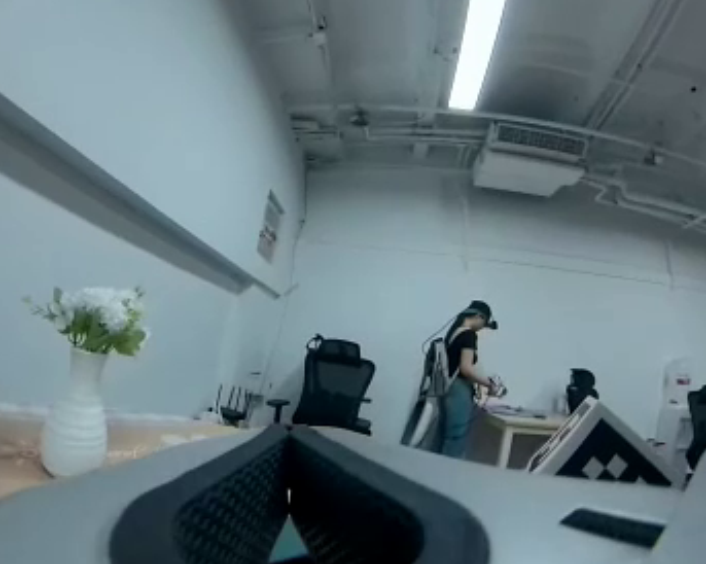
**Compute the depth of the spot at <344, 377> in camera coordinates. Roughly is fine. Tell me briefly.**
Close to 7 ft.

**How long would a straight line from the spot at <285, 208> to the spot at <285, 346> be? Roughly is fine. Tell me briefly.**
Just about 4 ft.

**how far is the spot at <525, 126> from the spot at <344, 377> in real life
Roughly is fine. Tell me briefly.**
Around 8 ft.

**How much distance separates the camera from the spot at <173, 215>? Roughly is fine. Tell me briefly.**
Roughly 4 ft from the viewpoint.

